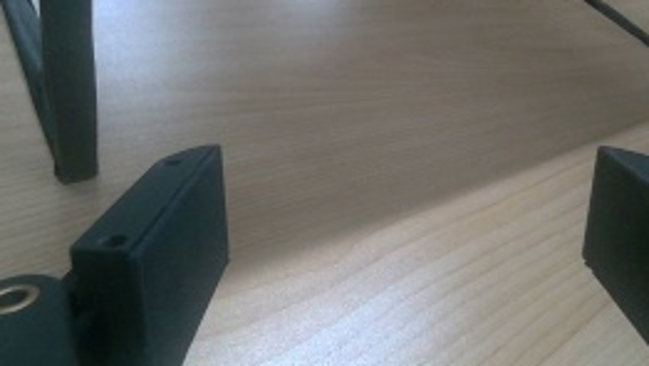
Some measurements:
Input: please estimate depth for the surface at (157, 265)
A. 7.1 cm
B. 3.9 cm
Output: A
Input: For the surface at (137, 33) and the surface at (16, 149), how much farther from the camera is the first?
A. 2.4 cm
B. 7.1 cm
C. 4.1 cm
D. 1.4 cm
Output: B
Input: Tell me the distance from the viewpoint to the surface at (65, 25).
A. 15.6 cm
B. 7.1 cm
Output: A
Input: So how far away from us is the surface at (196, 278) in this picture?
A. 3.5 cm
B. 8.6 cm
C. 2.2 cm
D. 5.5 cm
Output: B
Input: How far do you reckon the surface at (65, 25) is from the surface at (157, 265)?
A. 5.3 cm
B. 1.1 cm
C. 2.4 cm
D. 11.5 cm
Output: D
Input: what is distance of the surface at (360, 40) to the camera
A. 15.7 cm
B. 7.5 cm
C. 68.8 cm
D. 32.9 cm
Output: D
Input: Work out how far the surface at (449, 30) is from the camera's viewpoint.
A. 36.5 cm
B. 21.2 cm
Output: A
